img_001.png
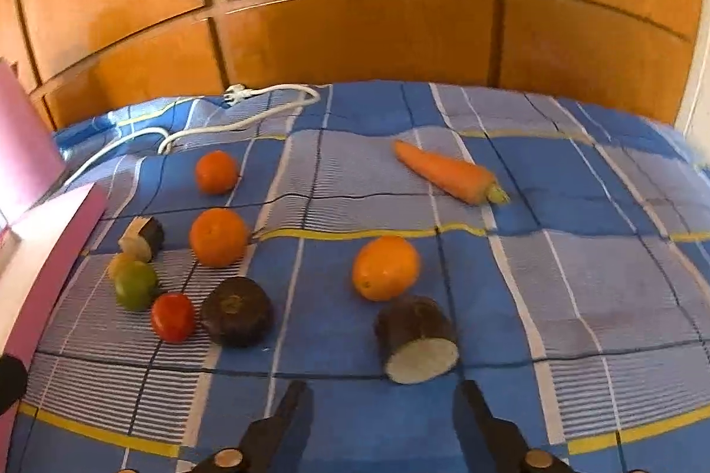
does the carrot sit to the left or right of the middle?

Right

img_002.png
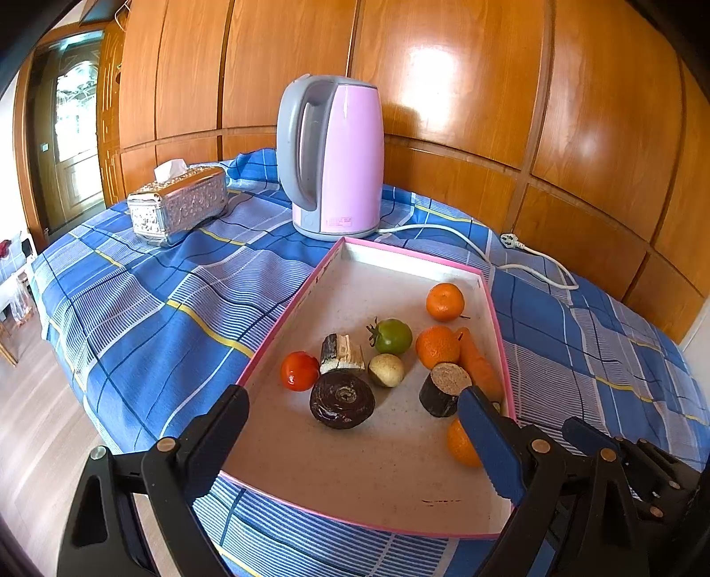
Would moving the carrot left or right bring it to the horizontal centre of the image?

Left

